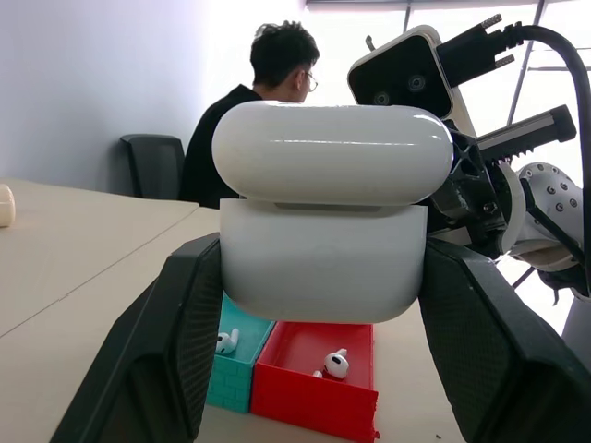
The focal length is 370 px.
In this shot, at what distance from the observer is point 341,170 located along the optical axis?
0.250ft

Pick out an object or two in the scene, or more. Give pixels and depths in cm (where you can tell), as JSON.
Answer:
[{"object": "person", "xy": [219, 132], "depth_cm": 8.0}, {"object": "white case", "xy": [322, 222], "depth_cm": 8.5}, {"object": "red tray", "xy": [319, 368], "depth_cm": 29.9}, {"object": "teal tray", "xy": [235, 354]}]

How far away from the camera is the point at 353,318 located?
3.48 inches

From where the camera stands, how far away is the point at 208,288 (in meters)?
0.082

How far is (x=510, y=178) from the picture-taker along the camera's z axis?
0.527 feet

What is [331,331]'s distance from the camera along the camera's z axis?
349mm

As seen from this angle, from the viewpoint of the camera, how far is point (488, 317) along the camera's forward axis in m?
0.062

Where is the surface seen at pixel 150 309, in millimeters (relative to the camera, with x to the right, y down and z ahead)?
(-26, 16, 65)

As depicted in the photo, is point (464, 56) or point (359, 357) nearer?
point (464, 56)

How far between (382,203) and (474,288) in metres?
0.026

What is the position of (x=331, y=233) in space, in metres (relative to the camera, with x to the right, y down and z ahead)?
(0.008, 0.003, 0.085)

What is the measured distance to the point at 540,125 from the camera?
0.495 feet

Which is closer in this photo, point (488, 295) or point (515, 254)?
point (488, 295)

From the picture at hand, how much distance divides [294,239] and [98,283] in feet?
1.345

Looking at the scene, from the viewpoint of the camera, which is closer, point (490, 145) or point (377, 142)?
point (377, 142)

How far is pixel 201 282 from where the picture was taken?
7.7cm

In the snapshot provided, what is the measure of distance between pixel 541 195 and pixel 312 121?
22.7cm
